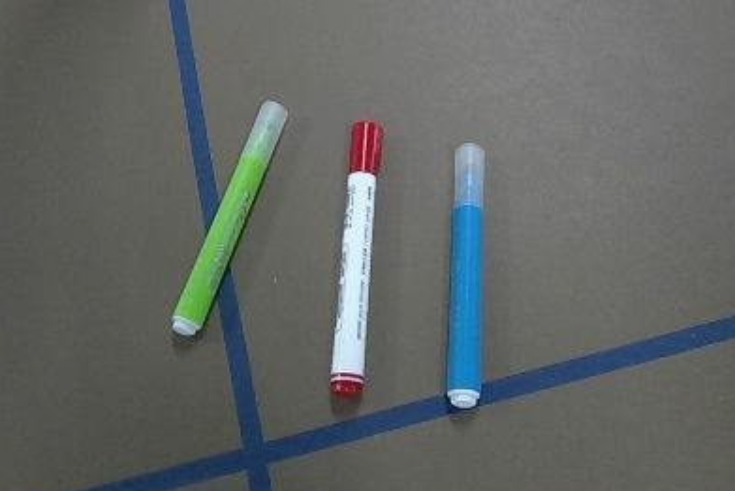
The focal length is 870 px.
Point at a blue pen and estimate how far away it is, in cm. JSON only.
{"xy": [463, 394], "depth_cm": 39.8}
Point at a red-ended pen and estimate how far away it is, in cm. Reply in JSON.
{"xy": [367, 132], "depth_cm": 46.7}
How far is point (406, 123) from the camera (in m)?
0.48
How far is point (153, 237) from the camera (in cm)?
46.5
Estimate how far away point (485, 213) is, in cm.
45.2
